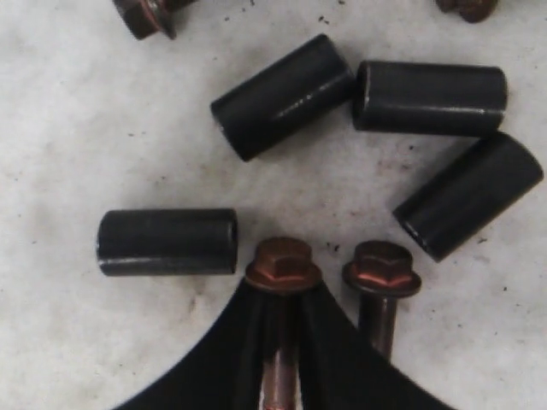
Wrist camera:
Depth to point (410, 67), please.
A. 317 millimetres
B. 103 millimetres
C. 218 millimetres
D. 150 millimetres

B. 103 millimetres

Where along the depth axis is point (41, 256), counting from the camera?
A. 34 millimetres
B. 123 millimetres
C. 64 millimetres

B. 123 millimetres

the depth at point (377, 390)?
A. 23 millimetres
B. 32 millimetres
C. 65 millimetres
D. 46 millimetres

C. 65 millimetres

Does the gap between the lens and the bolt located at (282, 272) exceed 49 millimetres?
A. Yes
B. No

A. Yes

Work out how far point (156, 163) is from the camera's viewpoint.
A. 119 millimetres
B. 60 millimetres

A. 119 millimetres

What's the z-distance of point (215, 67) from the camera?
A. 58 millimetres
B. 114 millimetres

B. 114 millimetres

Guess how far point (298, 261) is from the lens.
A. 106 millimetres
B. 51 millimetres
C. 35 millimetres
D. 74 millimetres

A. 106 millimetres

